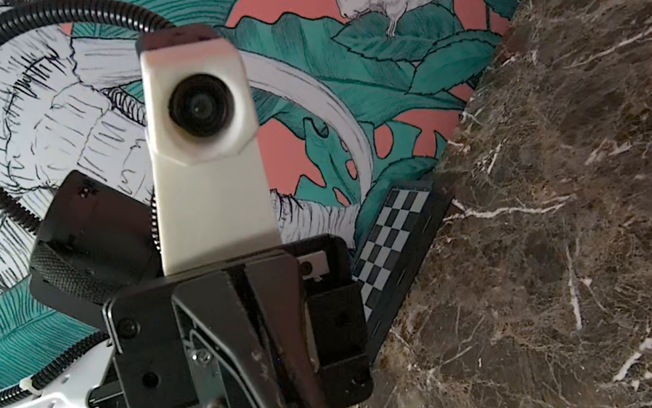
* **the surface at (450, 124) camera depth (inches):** 32.3
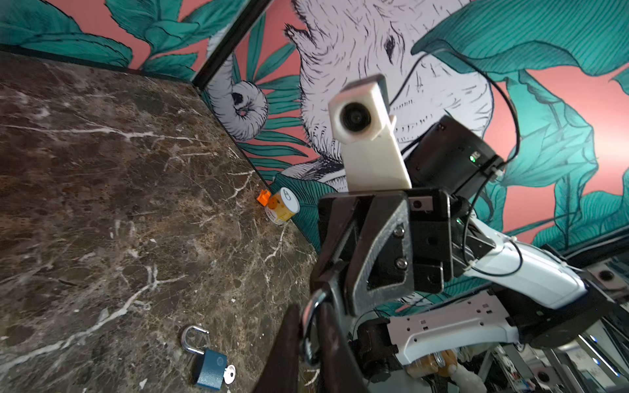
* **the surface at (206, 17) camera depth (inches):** 21.8
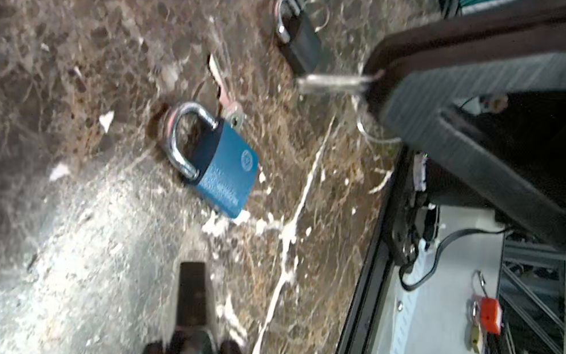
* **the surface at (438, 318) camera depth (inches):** 21.8
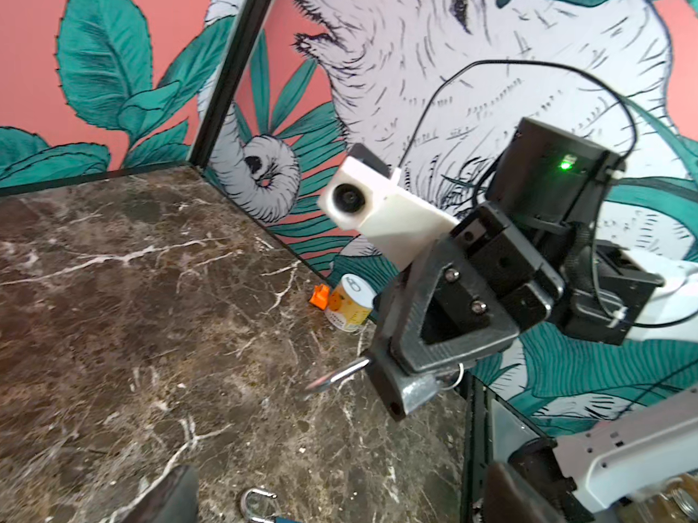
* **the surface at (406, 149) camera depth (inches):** 26.9
